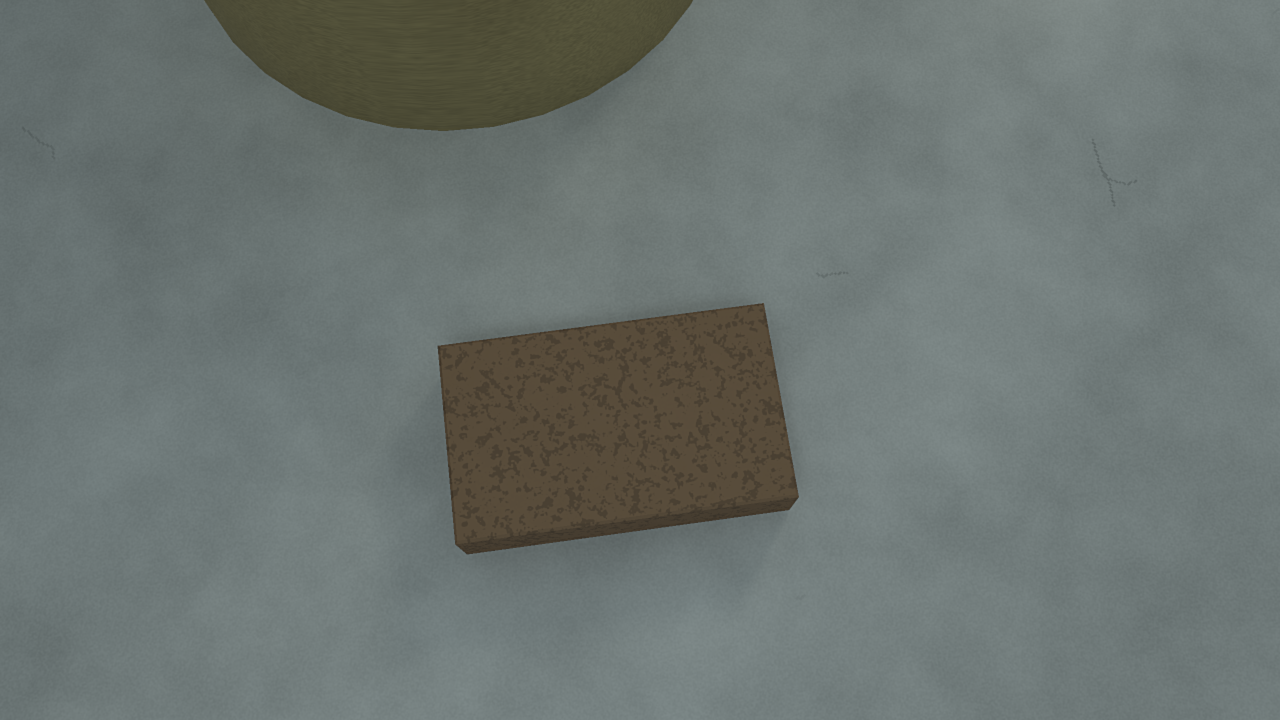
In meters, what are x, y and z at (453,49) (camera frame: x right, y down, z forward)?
(-0.055, -0.091, 0.330)

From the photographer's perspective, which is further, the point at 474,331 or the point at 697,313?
the point at 474,331

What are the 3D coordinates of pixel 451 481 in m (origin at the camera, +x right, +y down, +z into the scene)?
(-0.054, 0.034, 0.319)

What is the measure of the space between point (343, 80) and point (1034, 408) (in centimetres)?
23.9

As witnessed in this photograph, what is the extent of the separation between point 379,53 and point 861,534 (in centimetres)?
20.3

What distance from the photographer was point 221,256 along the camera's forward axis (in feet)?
1.197

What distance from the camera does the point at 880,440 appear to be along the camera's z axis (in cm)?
34.6

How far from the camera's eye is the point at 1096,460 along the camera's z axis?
0.344 metres

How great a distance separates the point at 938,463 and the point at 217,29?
0.929 ft

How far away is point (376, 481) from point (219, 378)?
6.1 cm

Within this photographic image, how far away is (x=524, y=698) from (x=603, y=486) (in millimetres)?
66

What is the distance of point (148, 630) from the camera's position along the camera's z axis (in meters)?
0.330

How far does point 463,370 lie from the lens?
1.077 ft

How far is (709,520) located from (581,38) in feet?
0.501

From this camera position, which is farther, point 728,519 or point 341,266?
point 341,266

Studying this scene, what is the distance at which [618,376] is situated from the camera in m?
0.328

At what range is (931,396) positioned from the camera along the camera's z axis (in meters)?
0.350

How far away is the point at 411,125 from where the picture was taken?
37.6cm

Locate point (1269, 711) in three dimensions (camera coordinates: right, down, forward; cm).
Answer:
(18.1, 10.1, 32.3)

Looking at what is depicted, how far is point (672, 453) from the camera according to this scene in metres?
0.321
